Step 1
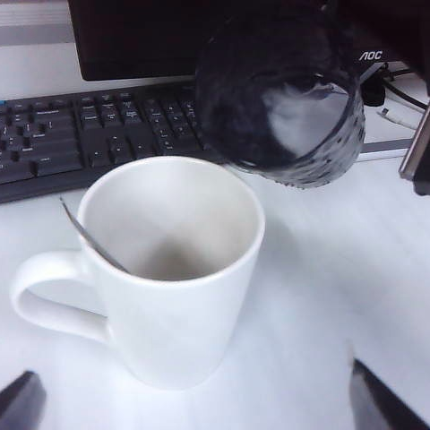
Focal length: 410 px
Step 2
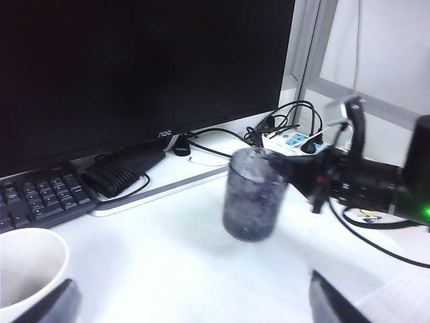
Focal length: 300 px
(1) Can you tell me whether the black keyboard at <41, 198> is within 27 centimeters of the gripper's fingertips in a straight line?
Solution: No
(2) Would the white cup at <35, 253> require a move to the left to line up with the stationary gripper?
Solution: No
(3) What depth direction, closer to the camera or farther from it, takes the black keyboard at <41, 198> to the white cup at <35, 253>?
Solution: Closer
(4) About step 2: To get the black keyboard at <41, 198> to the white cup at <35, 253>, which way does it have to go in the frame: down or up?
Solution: Down
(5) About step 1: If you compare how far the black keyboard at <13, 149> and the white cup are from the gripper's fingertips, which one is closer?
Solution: The white cup
